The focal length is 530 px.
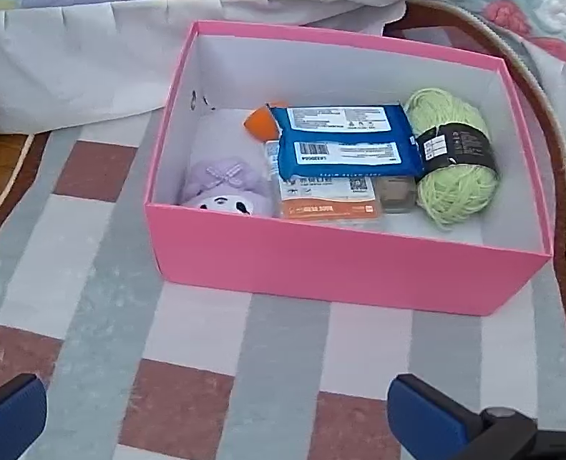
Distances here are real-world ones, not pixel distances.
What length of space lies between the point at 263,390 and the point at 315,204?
152 mm

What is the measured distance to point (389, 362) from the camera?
1.324 ft

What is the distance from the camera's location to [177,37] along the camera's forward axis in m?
0.491

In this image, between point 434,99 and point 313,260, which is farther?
point 434,99

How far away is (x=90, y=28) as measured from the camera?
451mm

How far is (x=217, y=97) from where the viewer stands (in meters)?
0.517

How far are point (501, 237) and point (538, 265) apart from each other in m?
0.075

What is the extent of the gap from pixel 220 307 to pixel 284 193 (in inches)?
4.17

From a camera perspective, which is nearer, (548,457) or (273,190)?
(548,457)

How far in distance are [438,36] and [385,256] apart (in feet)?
0.909

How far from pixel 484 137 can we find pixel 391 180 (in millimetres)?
95

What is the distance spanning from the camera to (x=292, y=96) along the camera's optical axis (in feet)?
1.680

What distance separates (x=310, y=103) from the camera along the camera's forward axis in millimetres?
518

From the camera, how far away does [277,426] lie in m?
0.366

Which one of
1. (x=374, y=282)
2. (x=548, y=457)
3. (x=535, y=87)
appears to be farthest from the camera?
(x=535, y=87)

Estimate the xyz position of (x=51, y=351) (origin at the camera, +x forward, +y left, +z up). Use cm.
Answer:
(37.8, 17.6, -9.3)

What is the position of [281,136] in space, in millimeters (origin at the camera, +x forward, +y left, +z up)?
(446, 0, 78)

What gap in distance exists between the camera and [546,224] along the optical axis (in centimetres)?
35.4

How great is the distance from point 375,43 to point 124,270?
0.948 feet

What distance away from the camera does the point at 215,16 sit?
481 millimetres

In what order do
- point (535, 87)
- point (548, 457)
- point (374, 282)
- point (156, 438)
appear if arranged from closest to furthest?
point (548, 457)
point (156, 438)
point (374, 282)
point (535, 87)

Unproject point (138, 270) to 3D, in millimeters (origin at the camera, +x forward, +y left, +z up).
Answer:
(426, 117, -33)
